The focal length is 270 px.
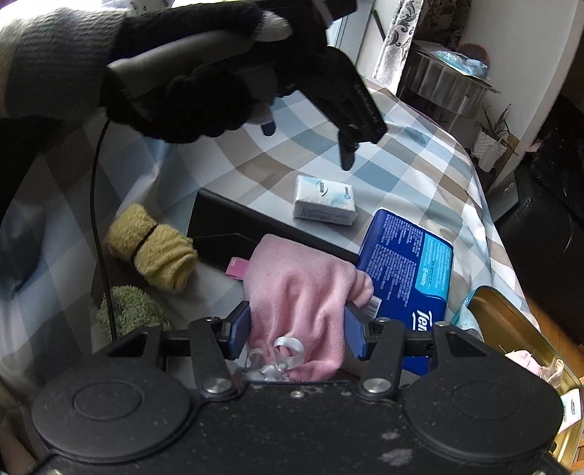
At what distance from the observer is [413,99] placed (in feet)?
2.707

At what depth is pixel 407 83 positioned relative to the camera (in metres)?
0.781

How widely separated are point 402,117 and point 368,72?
0.791 meters

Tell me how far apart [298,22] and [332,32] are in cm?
136.1

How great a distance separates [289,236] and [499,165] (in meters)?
1.171

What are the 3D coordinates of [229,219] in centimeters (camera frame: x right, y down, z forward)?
(-6.4, -1.9, 24.6)

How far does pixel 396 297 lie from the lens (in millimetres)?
207

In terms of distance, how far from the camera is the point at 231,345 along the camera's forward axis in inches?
3.63

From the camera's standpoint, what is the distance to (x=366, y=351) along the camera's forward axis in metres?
0.092

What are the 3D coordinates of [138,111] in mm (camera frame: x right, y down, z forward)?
(-92, -74, 124)

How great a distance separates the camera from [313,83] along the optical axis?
0.179 meters

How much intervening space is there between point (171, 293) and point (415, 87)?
94.2cm

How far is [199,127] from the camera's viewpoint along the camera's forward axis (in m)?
0.149

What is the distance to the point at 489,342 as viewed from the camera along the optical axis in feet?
0.847

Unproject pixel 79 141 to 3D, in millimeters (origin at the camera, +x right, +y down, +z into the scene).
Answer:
(-264, -119, 230)

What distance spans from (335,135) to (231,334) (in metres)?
0.456

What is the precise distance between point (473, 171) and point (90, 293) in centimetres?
72.6

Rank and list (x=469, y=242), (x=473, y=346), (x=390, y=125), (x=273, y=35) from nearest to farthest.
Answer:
(x=473, y=346) → (x=273, y=35) → (x=469, y=242) → (x=390, y=125)

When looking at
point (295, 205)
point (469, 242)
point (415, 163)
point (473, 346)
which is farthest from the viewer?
point (415, 163)

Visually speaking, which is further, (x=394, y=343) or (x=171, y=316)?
(x=171, y=316)

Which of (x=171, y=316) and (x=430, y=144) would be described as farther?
(x=430, y=144)

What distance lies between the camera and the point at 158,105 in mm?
123

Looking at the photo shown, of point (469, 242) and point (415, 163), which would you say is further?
point (415, 163)
